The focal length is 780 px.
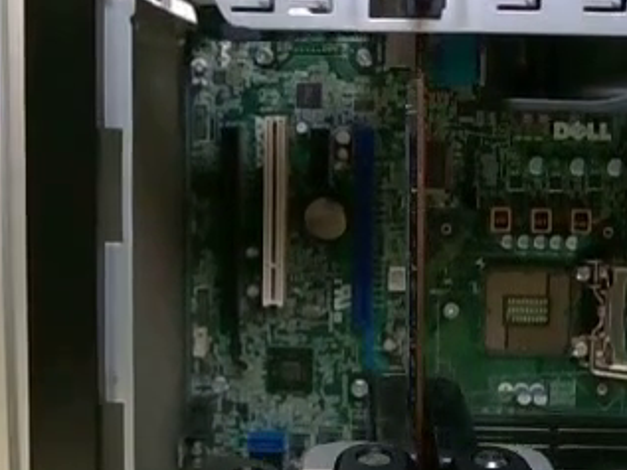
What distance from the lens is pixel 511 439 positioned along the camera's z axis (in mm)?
369

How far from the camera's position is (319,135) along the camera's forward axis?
14.07 inches

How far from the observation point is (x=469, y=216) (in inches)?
14.14

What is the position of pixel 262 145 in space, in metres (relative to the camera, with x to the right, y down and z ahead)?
(-0.023, -0.042, 0.360)

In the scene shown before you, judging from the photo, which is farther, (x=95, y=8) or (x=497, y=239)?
(x=497, y=239)

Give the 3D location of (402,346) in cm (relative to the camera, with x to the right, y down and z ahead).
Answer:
(4.2, 5.1, 36.9)

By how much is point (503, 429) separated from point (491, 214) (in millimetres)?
102

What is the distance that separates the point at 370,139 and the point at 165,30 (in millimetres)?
103

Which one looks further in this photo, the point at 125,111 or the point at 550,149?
the point at 550,149

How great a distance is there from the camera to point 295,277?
37.0cm

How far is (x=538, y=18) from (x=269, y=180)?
0.185 m

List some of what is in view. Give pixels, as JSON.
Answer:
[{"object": "ram", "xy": [416, 230]}]

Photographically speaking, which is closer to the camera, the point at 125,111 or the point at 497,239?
the point at 125,111

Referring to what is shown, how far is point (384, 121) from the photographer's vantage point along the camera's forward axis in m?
0.356

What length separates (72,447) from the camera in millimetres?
224

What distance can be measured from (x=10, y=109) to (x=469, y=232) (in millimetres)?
228

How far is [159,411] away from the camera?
34.9 cm

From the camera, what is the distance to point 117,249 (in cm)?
21.9
